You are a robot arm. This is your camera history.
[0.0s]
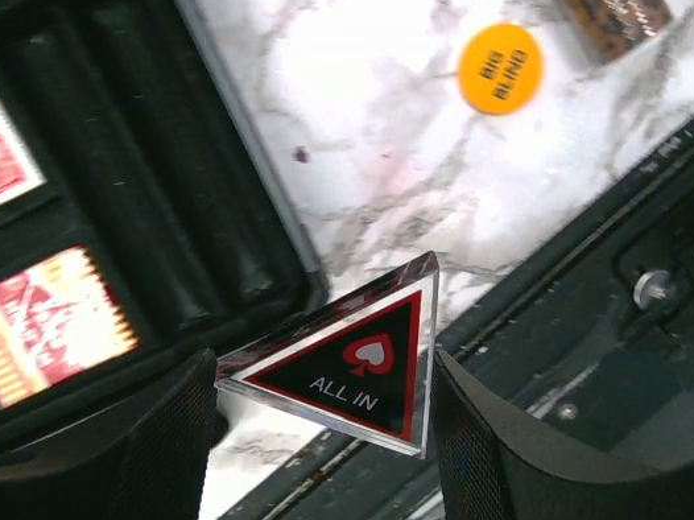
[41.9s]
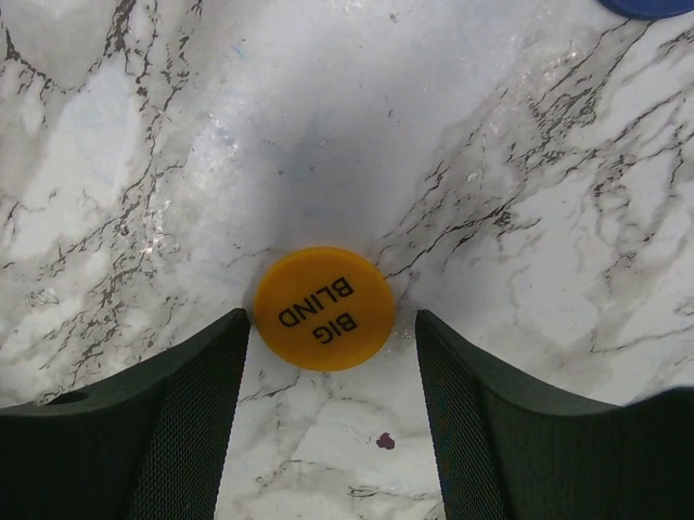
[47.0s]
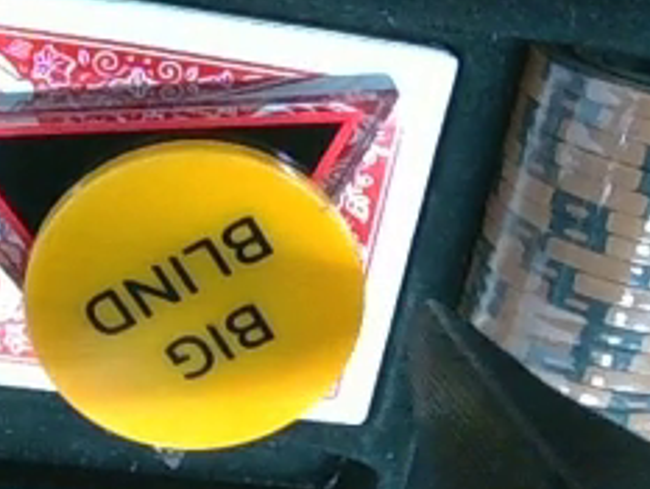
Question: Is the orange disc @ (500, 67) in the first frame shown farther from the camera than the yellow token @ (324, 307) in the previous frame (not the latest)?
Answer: Yes

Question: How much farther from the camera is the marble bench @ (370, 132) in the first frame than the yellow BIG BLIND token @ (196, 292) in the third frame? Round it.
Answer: 15 cm

